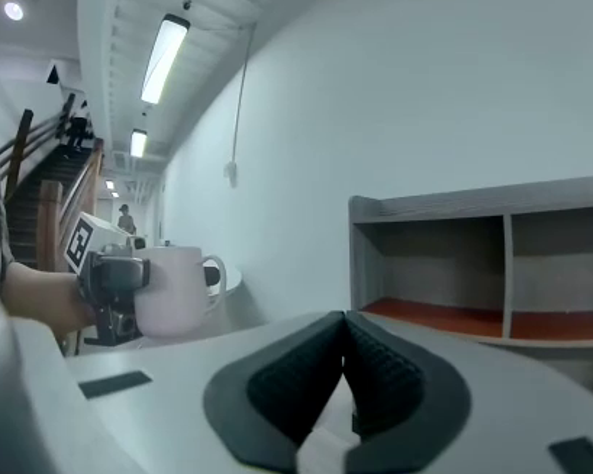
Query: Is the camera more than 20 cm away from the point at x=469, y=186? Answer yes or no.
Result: Yes
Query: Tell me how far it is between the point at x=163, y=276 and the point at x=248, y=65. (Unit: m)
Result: 1.659 m
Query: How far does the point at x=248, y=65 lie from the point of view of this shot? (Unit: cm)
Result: 128.9 cm
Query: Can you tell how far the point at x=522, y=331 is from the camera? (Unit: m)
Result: 0.243 m
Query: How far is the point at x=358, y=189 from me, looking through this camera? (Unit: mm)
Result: 625 mm
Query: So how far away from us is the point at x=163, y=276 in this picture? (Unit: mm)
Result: 202 mm
